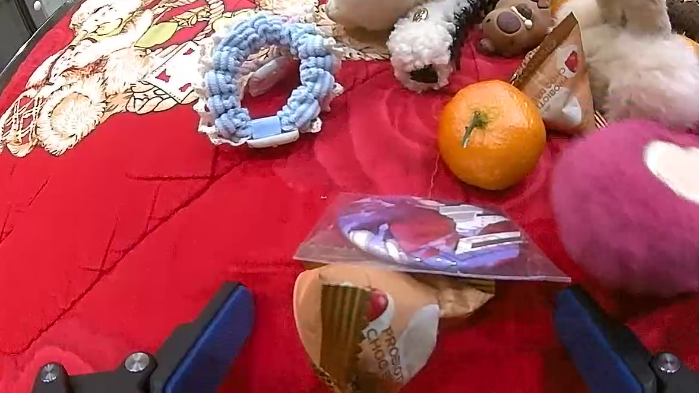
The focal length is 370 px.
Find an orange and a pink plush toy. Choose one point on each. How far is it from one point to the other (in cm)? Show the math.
Orange: at (490, 135), depth ≈ 11.8 cm
Pink plush toy: at (658, 210), depth ≈ 6.6 cm
Difference in the image plane ≈ 3.4 cm
Depth difference = 11.8 − 6.6 = 5.2 cm
Total distance = √(difference in the image plane² + depth difference²) = √(3.4² + 5.2²) = 6.2 cm
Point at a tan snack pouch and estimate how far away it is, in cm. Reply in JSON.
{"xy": [550, 76], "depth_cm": 14.2}
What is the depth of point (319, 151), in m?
0.14
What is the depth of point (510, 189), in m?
0.13
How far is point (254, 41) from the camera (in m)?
0.14
